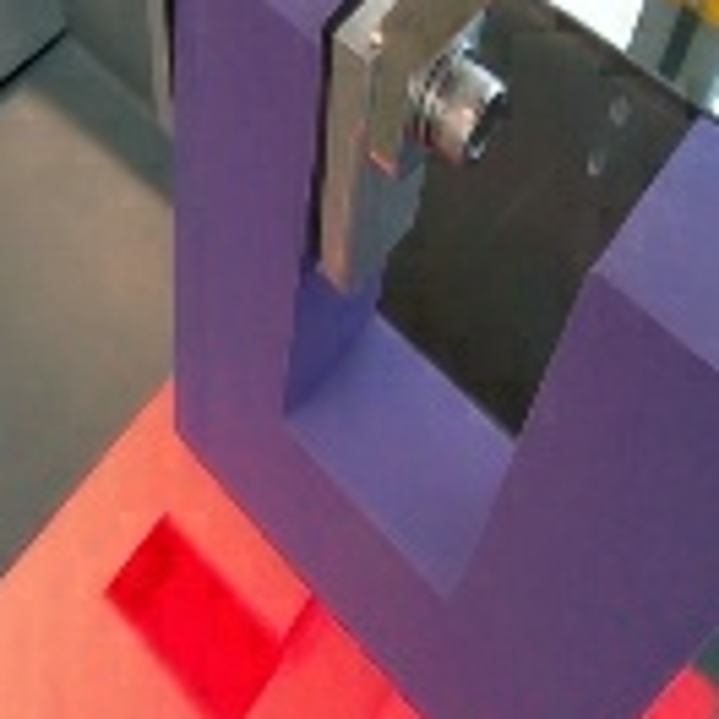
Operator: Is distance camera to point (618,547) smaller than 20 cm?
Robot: yes
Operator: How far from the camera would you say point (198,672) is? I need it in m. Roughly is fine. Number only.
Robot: 0.36
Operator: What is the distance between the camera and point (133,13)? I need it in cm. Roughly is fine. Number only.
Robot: 49
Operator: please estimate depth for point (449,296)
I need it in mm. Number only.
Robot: 438
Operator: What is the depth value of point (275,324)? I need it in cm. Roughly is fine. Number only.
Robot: 16
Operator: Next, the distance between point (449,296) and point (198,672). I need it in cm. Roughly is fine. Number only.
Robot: 19
